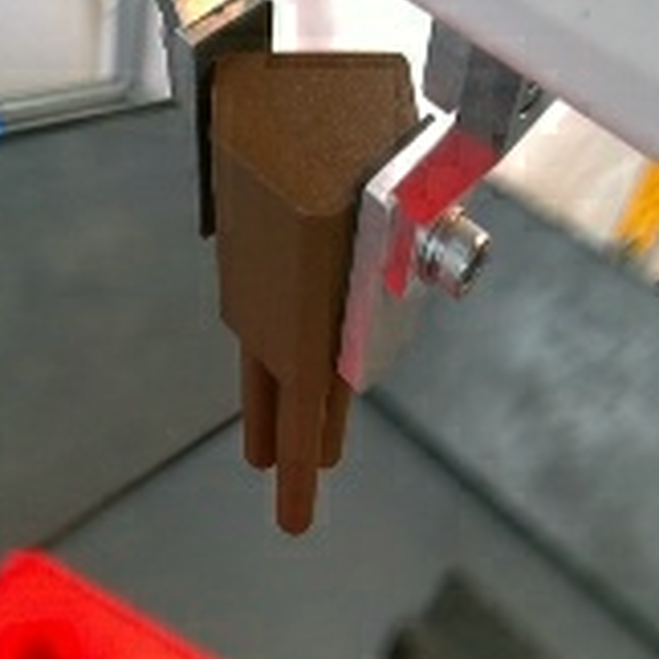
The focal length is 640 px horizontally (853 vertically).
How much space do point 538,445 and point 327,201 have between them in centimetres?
51.9

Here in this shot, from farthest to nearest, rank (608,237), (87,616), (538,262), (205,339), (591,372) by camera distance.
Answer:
(608,237), (538,262), (591,372), (205,339), (87,616)

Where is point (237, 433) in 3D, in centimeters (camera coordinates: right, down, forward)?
(-8.1, 6.9, 55.8)

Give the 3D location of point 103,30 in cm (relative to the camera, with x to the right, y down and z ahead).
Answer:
(-36.8, -36.6, 102.8)

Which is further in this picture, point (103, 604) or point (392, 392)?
point (392, 392)

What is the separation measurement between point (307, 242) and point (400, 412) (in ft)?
1.71

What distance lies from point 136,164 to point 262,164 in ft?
1.41

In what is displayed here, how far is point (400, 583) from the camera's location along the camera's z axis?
1.634 feet

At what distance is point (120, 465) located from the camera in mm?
468

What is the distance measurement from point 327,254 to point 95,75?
1.05 metres

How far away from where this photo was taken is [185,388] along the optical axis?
523 mm

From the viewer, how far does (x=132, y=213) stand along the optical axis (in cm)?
50.4

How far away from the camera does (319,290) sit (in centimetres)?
12.1

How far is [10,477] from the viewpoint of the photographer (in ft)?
1.32

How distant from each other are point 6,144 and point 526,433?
1.535 feet

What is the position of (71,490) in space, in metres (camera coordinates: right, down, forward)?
(-0.186, 0.086, 0.436)

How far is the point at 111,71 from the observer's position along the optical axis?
3.452ft

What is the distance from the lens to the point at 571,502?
1.872 feet

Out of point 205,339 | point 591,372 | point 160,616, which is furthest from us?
point 591,372

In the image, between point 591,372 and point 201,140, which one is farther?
point 591,372

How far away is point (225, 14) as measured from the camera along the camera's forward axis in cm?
12.7

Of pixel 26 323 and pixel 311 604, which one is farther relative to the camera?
pixel 311 604

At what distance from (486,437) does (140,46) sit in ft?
2.35
